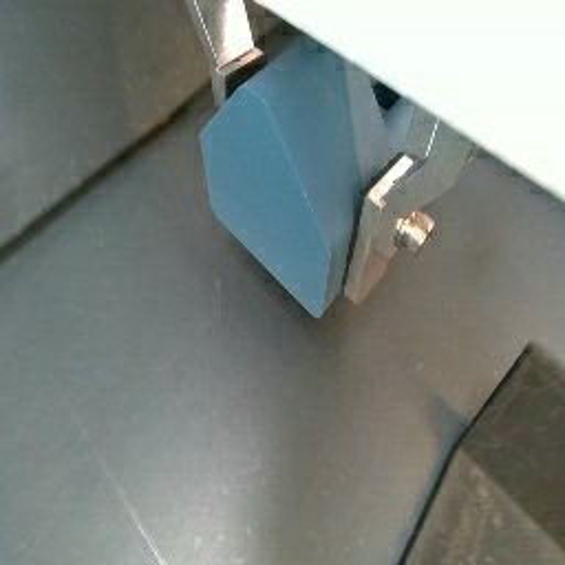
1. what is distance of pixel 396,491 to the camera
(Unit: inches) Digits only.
5.4
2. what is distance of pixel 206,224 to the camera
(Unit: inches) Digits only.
7.5
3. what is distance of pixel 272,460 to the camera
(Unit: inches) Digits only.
5.6
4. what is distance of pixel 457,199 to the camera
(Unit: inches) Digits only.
7.8
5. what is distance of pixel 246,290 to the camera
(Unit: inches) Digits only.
6.9
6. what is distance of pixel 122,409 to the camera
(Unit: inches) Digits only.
5.9
